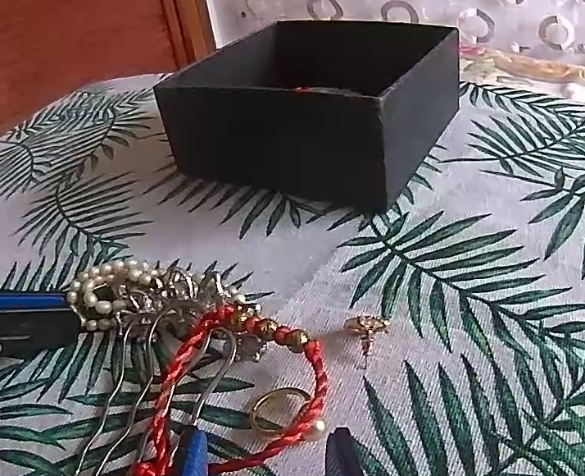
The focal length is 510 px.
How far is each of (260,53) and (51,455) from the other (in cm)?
26.9

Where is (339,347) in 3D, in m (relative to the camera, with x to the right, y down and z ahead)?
(0.016, 0.037, 0.170)

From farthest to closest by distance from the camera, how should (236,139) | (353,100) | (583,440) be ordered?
(236,139), (353,100), (583,440)

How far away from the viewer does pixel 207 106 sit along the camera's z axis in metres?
0.24

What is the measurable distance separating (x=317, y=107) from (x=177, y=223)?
91mm

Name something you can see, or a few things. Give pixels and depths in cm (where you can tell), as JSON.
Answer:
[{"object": "pearl strand", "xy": [104, 290]}, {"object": "black box", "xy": [317, 117], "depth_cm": 21.2}, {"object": "small gold earring", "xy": [366, 328], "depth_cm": 16.6}, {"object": "red braided bracelet", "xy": [260, 397]}]

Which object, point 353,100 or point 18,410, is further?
point 353,100

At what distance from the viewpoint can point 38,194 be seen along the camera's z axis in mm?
308

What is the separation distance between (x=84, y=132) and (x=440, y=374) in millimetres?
342

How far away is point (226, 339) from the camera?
6.82 inches

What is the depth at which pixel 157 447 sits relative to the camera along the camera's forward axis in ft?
0.47

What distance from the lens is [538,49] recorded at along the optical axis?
5.857 feet

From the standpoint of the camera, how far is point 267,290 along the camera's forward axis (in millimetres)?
198

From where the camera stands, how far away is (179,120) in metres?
0.26

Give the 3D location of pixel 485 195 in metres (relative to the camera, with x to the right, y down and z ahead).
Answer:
(0.092, -0.022, 0.230)

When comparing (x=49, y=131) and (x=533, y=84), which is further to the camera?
(x=533, y=84)

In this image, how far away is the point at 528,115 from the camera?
11.77 inches

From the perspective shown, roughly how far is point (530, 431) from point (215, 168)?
0.20 metres
